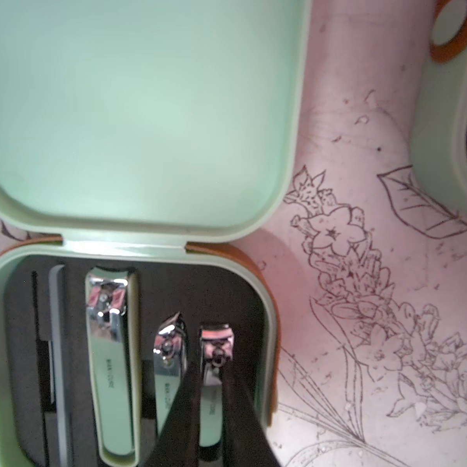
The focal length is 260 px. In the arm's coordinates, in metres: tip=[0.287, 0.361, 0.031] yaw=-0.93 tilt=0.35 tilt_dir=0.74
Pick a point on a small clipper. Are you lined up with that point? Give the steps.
Small clipper: pixel (216, 339)
Where the gripper would land: (212, 367)
Gap right in the picture ≈ 0.002 m
Gap up in the picture ≈ 0.011 m
Picture right, in the arm's axes = (cos(yaw), sin(yaw)) = (cos(-0.93), sin(-0.93)) = (0.598, -0.802)
Picture up, in the arm's axes = (-sin(yaw), cos(yaw)) = (0.802, 0.598)
Move = gap right * picture right + gap up * picture up = 0.002 * (0.598, -0.802) + 0.011 * (0.802, 0.598) = (0.010, 0.005) m
New position = tip + move = (0.287, 0.361) + (0.010, 0.005) = (0.297, 0.366) m
Distance to move = sqrt(0.010^2 + 0.005^2) = 0.011 m
Lined up (within 0.02 m)? 0.011 < 0.02, so yes
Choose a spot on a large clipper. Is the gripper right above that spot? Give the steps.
Large clipper: pixel (111, 364)
Where the gripper would land: (212, 367)
Gap right in the picture ≈ -0.038 m
Gap up in the picture ≈ 0.003 m
Picture right, in the arm's axes = (cos(yaw), sin(yaw)) = (cos(-0.93), sin(-0.93)) = (0.598, -0.802)
Picture up, in the arm's axes = (-sin(yaw), cos(yaw)) = (0.802, 0.598)
Move = gap right * picture right + gap up * picture up = -0.038 * (0.598, -0.802) + 0.003 * (0.802, 0.598) = (-0.020, 0.032) m
New position = tip + move = (0.287, 0.361) + (-0.020, 0.032) = (0.267, 0.393) m
Distance to move = sqrt((-0.020)^2 + 0.032^2) = 0.038 m
Lined up (within 0.02 m)? 0.038 >= 0.02, so no
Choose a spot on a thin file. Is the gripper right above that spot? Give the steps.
Thin file: pixel (59, 343)
Where the gripper would land: (212, 367)
Gap right in the picture ≈ -0.060 m
Gap up in the picture ≈ 0.008 m
Picture right, in the arm's axes = (cos(yaw), sin(yaw)) = (cos(-0.93), sin(-0.93)) = (0.598, -0.802)
Picture up, in the arm's axes = (-sin(yaw), cos(yaw)) = (0.802, 0.598)
Move = gap right * picture right + gap up * picture up = -0.060 * (0.598, -0.802) + 0.008 * (0.802, 0.598) = (-0.029, 0.053) m
New position = tip + move = (0.287, 0.361) + (-0.029, 0.053) = (0.258, 0.414) m
Distance to move = sqrt((-0.029)^2 + 0.053^2) = 0.060 m
Lined up (within 0.02 m)? 0.060 >= 0.02, so no
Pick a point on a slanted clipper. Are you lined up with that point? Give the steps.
Slanted clipper: pixel (167, 355)
Where the gripper would land: (212, 367)
Gap right in the picture ≈ -0.017 m
Gap up in the picture ≈ 0.005 m
Picture right, in the arm's axes = (cos(yaw), sin(yaw)) = (cos(-0.93), sin(-0.93)) = (0.598, -0.802)
Picture up, in the arm's axes = (-sin(yaw), cos(yaw)) = (0.802, 0.598)
Move = gap right * picture right + gap up * picture up = -0.017 * (0.598, -0.802) + 0.005 * (0.802, 0.598) = (-0.006, 0.017) m
New position = tip + move = (0.287, 0.361) + (-0.006, 0.017) = (0.281, 0.378) m
Distance to move = sqrt((-0.006)^2 + 0.017^2) = 0.018 m
Lined up (within 0.02 m)? 0.018 < 0.02, so yes
